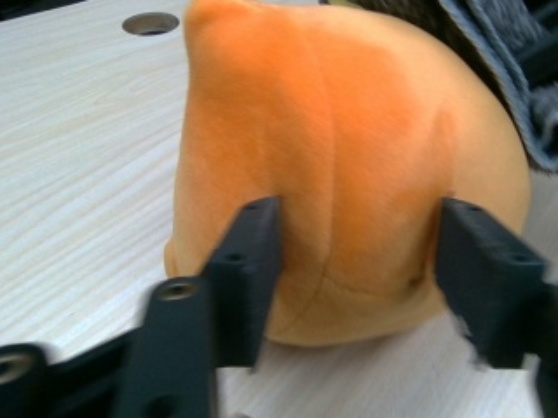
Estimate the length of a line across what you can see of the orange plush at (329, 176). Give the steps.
Physical size ~ 11.6 cm
Edges: (179, 164), (528, 192)
Size in pixels = sqrt((528 - 179)**2 + (192 - 164)**2) = 350 px
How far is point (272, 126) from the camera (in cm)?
9.8
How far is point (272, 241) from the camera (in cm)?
9.0
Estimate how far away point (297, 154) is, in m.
0.098
